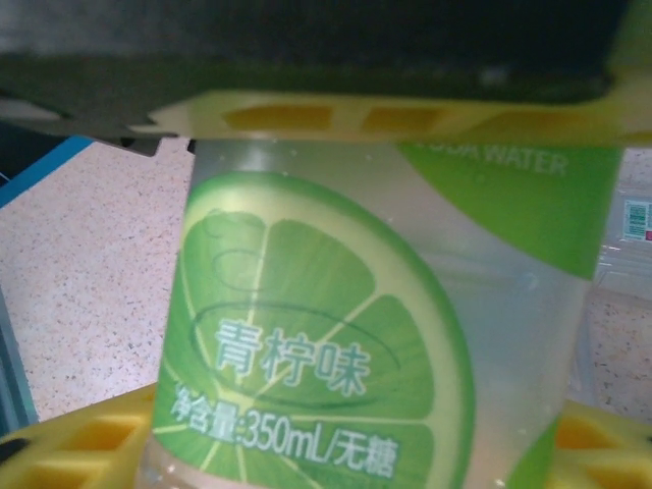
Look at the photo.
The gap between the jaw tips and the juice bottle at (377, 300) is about 2 in.
